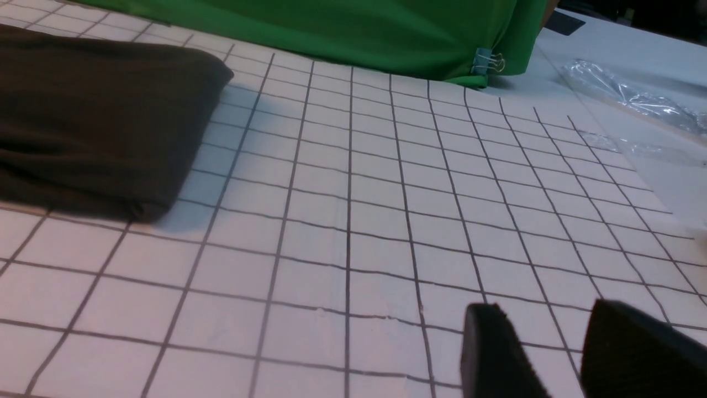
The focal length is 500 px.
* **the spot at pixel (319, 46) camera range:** 64.6 cm
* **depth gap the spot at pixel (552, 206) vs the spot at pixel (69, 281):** 18.6 cm
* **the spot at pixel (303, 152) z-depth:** 45.4 cm
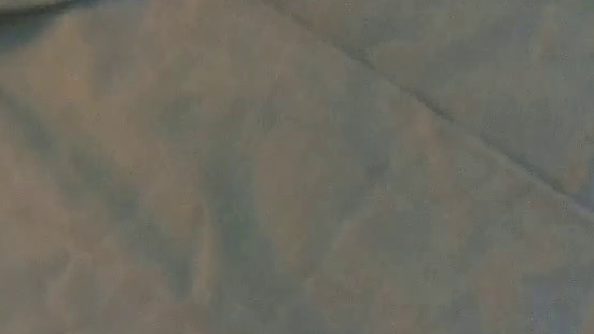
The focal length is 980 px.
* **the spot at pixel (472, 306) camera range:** 31.5 cm
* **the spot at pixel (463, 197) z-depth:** 32.2 cm
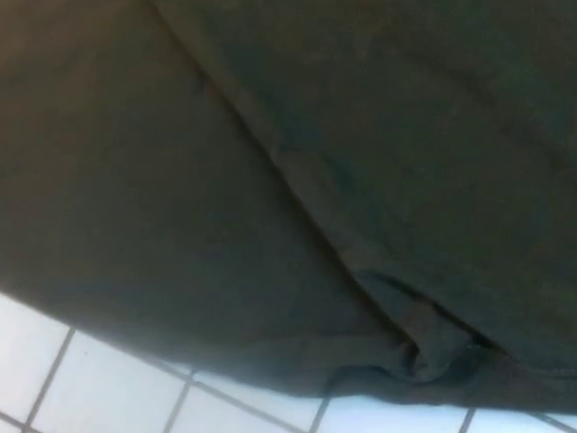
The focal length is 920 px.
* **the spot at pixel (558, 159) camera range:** 30.9 cm
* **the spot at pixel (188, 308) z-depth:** 34.0 cm
